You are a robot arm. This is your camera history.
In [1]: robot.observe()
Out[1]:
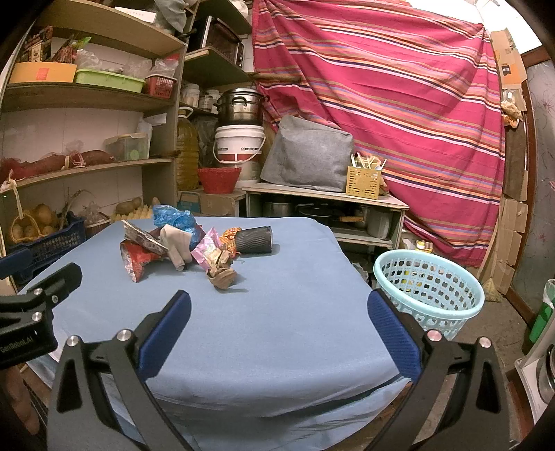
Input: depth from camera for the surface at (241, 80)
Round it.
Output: 1.21 meters.
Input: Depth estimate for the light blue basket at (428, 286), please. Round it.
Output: 0.43 meters.
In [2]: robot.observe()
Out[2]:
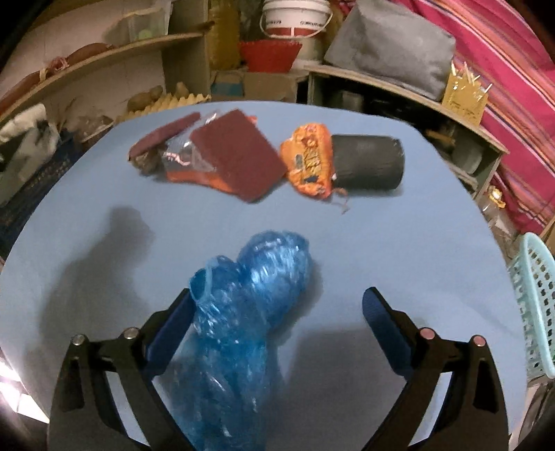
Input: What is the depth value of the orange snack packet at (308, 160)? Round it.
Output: 0.23 meters.
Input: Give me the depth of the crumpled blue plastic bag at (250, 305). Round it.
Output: 0.10 meters.
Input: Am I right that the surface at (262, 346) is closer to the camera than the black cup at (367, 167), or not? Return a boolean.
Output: True
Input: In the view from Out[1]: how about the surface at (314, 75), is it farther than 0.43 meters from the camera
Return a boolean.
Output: True
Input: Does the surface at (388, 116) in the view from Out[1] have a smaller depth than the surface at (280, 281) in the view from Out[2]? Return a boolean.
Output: False
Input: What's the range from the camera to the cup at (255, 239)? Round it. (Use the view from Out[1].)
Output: 0.44 meters.
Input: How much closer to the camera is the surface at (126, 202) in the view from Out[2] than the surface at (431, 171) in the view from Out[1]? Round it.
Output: 0.84 meters.
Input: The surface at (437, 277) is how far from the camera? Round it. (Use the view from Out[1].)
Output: 0.41 meters.
